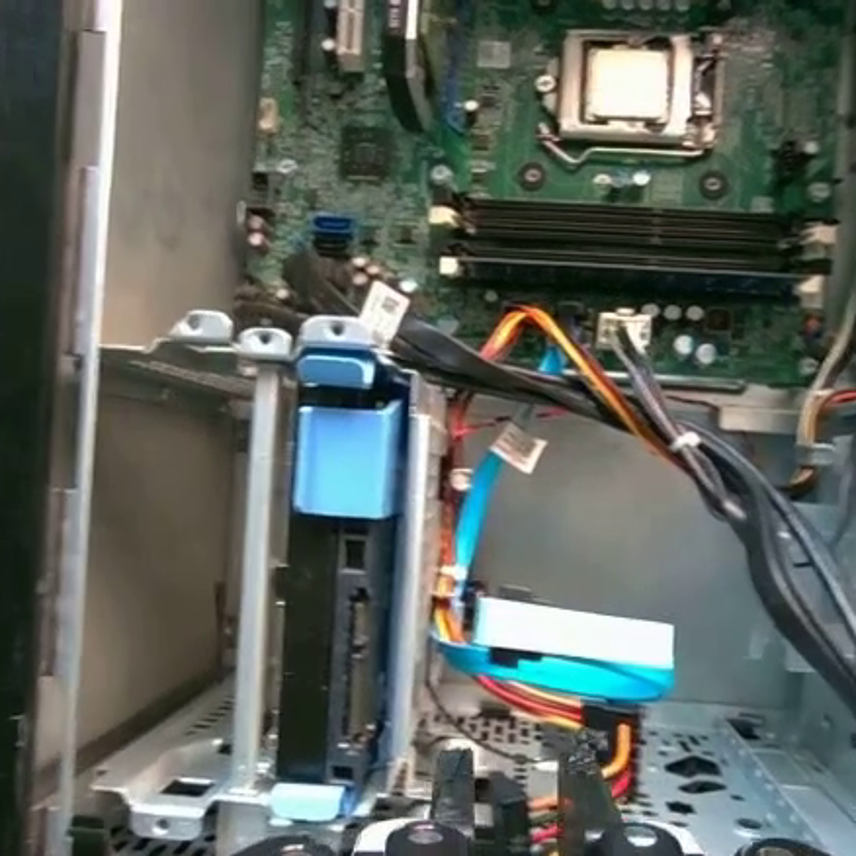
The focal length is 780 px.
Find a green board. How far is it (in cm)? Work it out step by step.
Position in the image: (491, 47)
Edges: (258, 155), (833, 194)
Span in the image = sqrt((833 - 258)^2 + (194 - 155)^2) = 576 px
Actual span ≈ 24.1 cm
Depth = focal length * actual span / span in the image = 780 * 24.1 / 576 = 32.6 cm
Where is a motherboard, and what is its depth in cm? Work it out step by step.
Position in the image: (595, 161)
Edges: (257, 167), (835, 194)
Span in the image = sqrt((835 - 257)^2 + (194 - 167)^2) = 579 px
Actual span ≈ 24.2 cm
Depth = focal length * actual span / span in the image = 780 * 24.2 / 579 = 32.6 cm
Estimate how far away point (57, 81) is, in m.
0.17
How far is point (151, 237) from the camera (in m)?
0.25
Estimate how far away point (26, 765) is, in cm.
17.6
